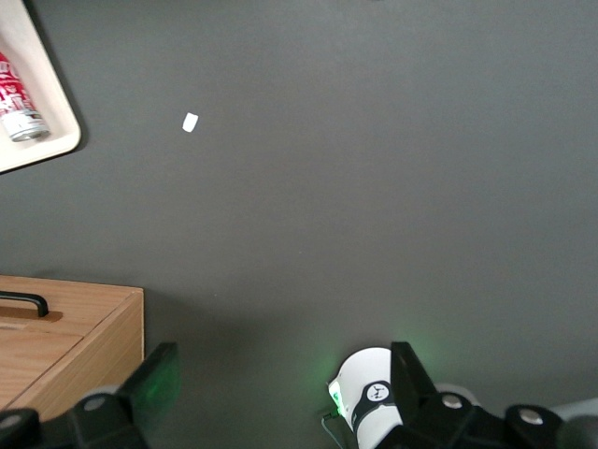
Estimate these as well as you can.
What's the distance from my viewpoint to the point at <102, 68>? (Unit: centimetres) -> about 57.6 centimetres
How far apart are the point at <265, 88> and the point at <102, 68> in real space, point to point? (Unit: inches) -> about 10.4 inches
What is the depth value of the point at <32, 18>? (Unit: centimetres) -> about 55.5 centimetres
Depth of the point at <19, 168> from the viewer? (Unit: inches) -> about 24.0 inches
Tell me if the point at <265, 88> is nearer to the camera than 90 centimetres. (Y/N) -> Y
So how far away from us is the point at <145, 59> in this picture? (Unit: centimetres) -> about 57.5 centimetres
